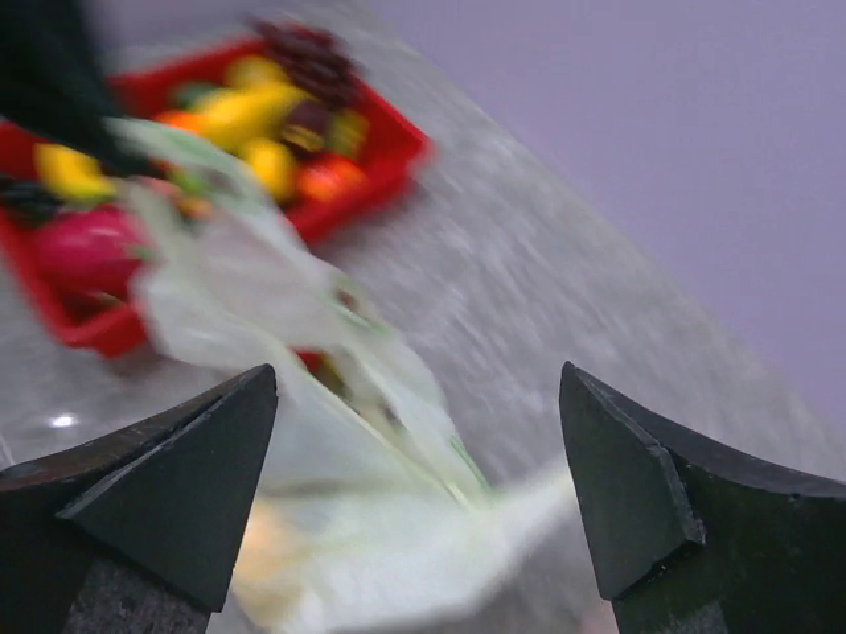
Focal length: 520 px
Scanning the image from right to left, would you reach the red fruit located at (x=89, y=254) after or before the gripper?
A) after B) before

A)

Is the red fruit located at (x=89, y=254) neither left of the centre nor in the exact middle of the photo?
A) no B) yes

A)

